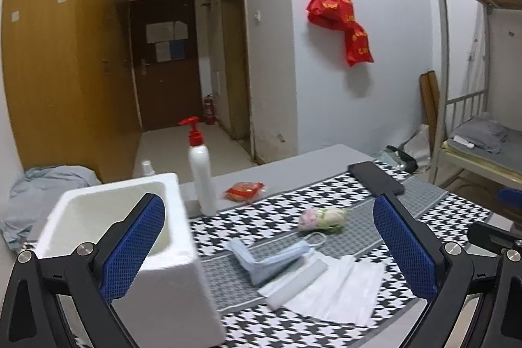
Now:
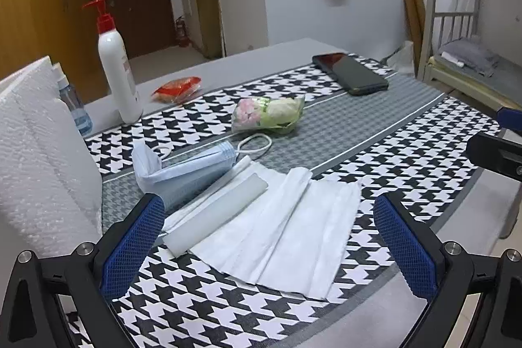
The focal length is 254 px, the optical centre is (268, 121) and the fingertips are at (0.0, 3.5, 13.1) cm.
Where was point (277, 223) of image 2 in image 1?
[336, 288]
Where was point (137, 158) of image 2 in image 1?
[239, 249]
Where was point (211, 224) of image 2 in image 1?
[295, 289]
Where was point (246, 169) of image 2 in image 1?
[312, 256]
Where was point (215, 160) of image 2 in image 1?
[297, 252]
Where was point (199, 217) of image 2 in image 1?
[287, 286]
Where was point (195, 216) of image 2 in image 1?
[284, 286]
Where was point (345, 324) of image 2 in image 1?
[378, 339]
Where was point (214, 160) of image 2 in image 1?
[297, 253]
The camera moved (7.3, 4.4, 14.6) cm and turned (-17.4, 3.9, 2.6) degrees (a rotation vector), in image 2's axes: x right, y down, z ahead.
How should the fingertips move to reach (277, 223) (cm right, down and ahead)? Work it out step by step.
In image 1: (336, 288)
Lens distortion: too large to triangulate
Depth ≈ 20.3 cm
Right of the camera ≈ 0.8 cm
Down from the camera ≈ 8.7 cm
From the fingertips = (right, down, depth) - fingertips = (0.8, 8.7, 20.3) - (0.0, 3.5, 13.1) = (0.8, 5.2, 7.2) cm
Between the fingers? no
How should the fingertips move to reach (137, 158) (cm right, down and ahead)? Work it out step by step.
In image 1: (239, 249)
Lens distortion: too large to triangulate
Depth ≈ 23.1 cm
Right of the camera ≈ -13.2 cm
Down from the camera ≈ 3.8 cm
From the fingertips = (right, down, depth) - fingertips = (-13.2, 3.8, 23.1) - (0.0, 3.5, 13.1) = (-13.2, 0.3, 10.0) cm
Between the fingers? no
